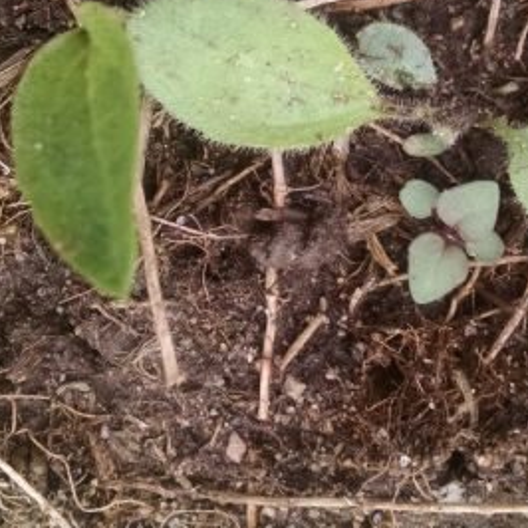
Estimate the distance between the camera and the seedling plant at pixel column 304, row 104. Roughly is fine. The seedling plant at pixel column 304, row 104 sits about 6in away.
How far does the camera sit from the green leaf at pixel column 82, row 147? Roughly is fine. I'd say 5in.
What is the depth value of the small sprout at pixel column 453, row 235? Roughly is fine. I'd say 6in.
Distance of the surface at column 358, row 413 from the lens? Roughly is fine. That's 6in.
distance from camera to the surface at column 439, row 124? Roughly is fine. Somewhere near 6in.
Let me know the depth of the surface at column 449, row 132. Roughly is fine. Looks like 6in.
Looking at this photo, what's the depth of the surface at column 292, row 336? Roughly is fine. I'd estimate 6in.
